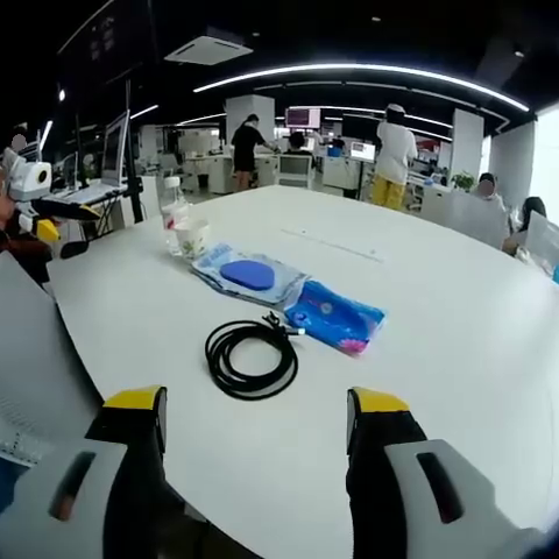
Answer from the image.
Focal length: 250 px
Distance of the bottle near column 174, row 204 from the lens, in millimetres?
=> ~484 millimetres.
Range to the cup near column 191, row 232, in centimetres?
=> ~46.2 centimetres.
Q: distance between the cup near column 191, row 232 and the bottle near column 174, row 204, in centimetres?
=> ~8.6 centimetres.
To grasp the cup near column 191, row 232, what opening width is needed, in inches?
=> ~2.6 inches.
